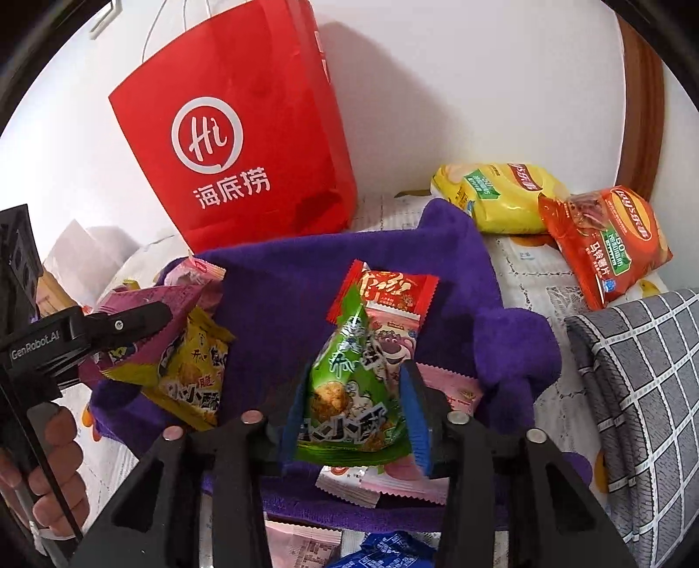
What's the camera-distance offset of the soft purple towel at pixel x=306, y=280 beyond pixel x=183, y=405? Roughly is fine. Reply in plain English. The soft purple towel at pixel x=306, y=280 sits 4 inches further back.
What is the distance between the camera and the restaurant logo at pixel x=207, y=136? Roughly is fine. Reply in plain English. About 8 inches.
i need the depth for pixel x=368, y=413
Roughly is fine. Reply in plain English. Roughly 4 inches.
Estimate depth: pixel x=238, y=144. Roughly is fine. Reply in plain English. Pixel x=238, y=144 sits about 8 inches away.
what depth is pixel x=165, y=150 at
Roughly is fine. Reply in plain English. Close to 8 inches.
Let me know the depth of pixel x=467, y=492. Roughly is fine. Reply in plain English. Looks like 2 inches.
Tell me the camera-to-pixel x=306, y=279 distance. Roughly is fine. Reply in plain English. 9 inches, roughly.
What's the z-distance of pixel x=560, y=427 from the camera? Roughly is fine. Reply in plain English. The camera is 5 inches from pixel x=560, y=427.
